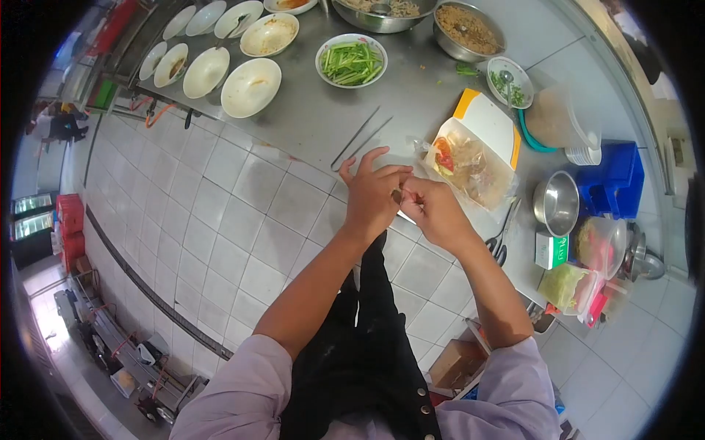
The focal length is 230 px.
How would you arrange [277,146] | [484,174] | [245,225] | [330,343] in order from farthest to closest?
[245,225]
[330,343]
[277,146]
[484,174]

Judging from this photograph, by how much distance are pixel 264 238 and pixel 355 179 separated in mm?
1195

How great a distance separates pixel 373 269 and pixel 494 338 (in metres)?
0.877

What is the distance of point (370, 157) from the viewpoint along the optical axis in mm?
385

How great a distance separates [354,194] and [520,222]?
1.512ft

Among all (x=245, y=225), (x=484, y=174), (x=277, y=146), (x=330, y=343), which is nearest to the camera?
(x=484, y=174)

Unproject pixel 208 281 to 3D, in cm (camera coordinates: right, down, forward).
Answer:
(-119.1, 41.7, 148.2)

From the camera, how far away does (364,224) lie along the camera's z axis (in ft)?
1.213

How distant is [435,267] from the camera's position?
1377 mm

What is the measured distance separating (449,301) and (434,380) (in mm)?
704

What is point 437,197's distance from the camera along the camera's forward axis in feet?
1.041

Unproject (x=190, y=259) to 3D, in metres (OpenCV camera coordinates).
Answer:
(-1.357, 0.252, 1.456)

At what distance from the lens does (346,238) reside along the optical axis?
37.6 centimetres

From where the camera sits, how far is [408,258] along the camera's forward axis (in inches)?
53.93

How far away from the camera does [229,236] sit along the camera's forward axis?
1404 mm

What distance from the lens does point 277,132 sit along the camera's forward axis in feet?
1.530

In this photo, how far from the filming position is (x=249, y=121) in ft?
1.546

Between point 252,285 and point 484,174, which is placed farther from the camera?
point 252,285

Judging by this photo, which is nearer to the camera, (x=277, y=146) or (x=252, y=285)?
(x=277, y=146)

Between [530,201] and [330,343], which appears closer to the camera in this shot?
[530,201]

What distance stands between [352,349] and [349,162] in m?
0.493

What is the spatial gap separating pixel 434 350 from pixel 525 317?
142.1 centimetres

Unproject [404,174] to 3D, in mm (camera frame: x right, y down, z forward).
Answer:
(85, -97, 394)
